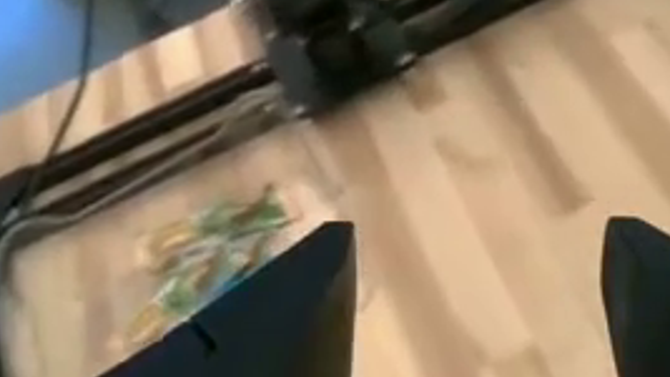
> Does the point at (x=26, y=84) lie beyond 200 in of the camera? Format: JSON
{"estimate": false}
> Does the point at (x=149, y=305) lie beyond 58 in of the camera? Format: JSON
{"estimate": false}
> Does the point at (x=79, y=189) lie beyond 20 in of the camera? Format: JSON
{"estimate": true}
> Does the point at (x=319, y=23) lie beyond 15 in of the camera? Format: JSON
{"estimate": true}
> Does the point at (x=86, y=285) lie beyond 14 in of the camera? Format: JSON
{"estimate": true}
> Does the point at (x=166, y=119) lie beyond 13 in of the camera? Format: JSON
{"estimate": true}
